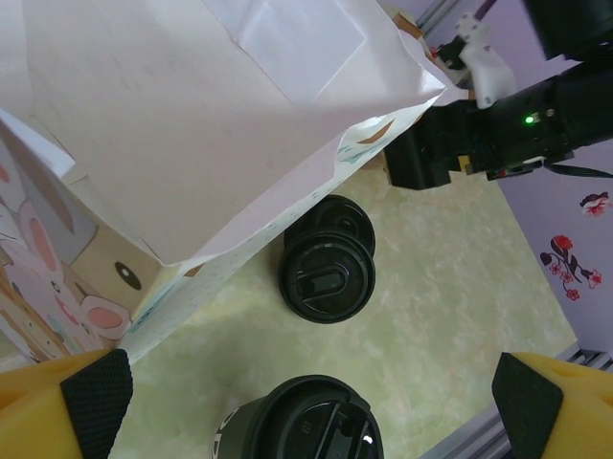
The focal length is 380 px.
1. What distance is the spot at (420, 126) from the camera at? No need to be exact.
31 cm.
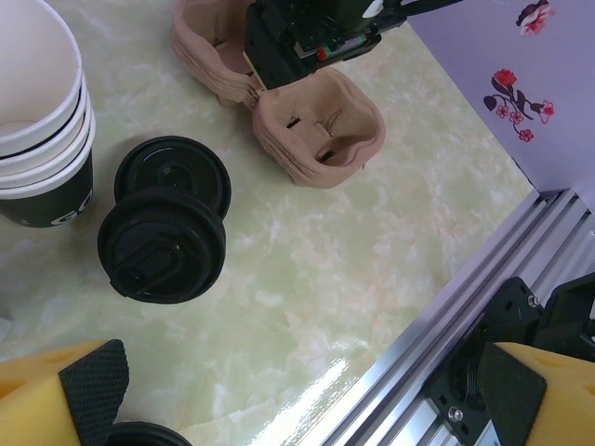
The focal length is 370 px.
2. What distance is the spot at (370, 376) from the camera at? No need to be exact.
34 cm.
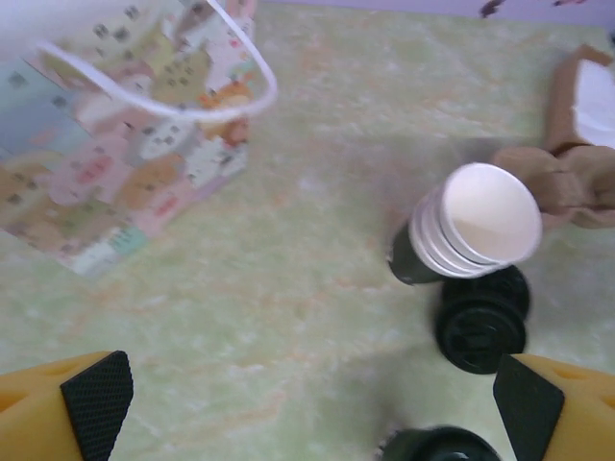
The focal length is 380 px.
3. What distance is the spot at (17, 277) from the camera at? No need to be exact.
37 cm.
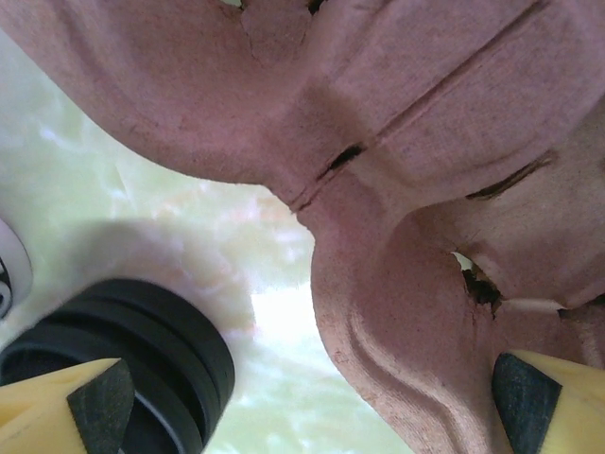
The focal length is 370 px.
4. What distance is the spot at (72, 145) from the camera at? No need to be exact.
14 cm.
